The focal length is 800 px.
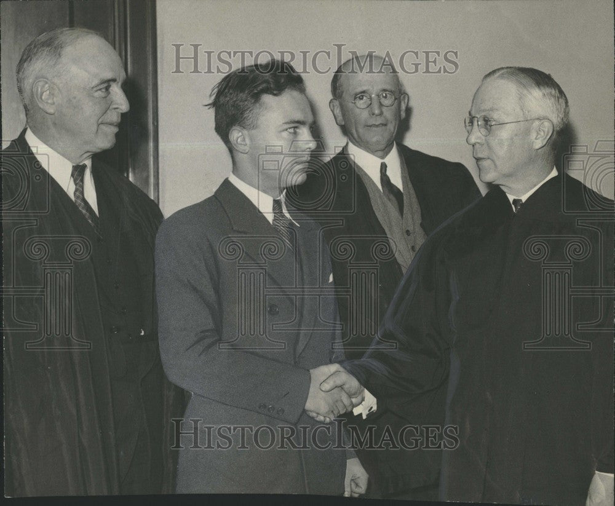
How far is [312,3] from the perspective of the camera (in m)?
4.03

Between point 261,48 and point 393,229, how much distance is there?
3.66ft

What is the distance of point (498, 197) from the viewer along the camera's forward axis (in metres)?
3.92

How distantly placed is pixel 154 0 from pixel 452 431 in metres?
2.61

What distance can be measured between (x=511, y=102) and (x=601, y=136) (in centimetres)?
48

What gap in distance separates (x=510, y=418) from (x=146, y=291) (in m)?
1.87

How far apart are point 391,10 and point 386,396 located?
191 centimetres

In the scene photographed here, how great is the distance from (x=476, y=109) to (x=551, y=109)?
35cm

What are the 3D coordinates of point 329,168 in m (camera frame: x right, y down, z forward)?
(0.11, -0.42, 3.98)

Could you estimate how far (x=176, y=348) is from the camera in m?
3.90

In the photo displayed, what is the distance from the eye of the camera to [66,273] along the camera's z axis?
3977 millimetres

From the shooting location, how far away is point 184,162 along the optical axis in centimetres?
401

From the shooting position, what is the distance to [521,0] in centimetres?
399

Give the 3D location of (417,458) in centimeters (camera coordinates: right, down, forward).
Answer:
(55, 102, 398)

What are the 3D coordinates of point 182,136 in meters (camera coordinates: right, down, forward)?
(-0.62, -0.58, 4.02)

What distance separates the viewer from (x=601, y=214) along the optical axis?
3904mm

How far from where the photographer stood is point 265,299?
154 inches

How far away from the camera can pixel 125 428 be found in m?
3.98
